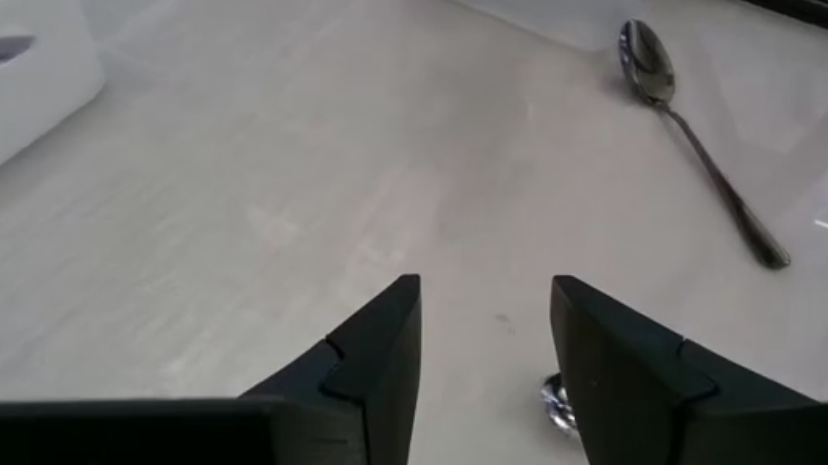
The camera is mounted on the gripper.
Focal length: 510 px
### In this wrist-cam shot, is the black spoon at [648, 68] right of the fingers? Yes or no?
yes

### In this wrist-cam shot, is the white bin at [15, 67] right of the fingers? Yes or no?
no

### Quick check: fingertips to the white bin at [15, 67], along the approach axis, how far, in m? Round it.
0.18 metres

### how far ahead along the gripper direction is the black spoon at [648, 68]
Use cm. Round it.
29 centimetres

